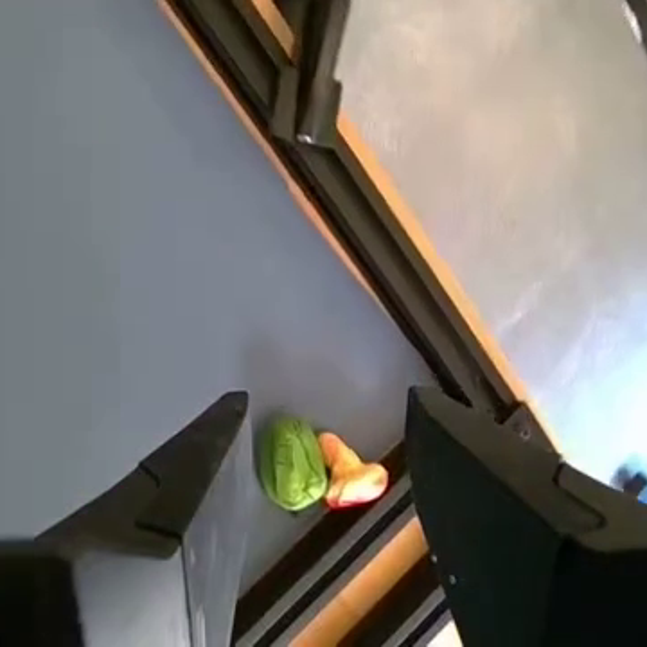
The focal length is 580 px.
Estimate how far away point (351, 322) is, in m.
0.261
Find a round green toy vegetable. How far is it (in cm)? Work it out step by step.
Position in the image: (293, 473)
Edges: (276, 421), (303, 507)
Size in the image = √((303 - 276)² + (507 - 421)²) = 90 px
Actual size ≈ 3.7 cm
Distance from the camera = focal length · actual size / size in the image = 580 · 3.7 / 90 = 23.8 cm
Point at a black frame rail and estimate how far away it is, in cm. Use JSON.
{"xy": [286, 90], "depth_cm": 22.5}
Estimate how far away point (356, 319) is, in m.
0.262
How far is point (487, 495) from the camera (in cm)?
7.2
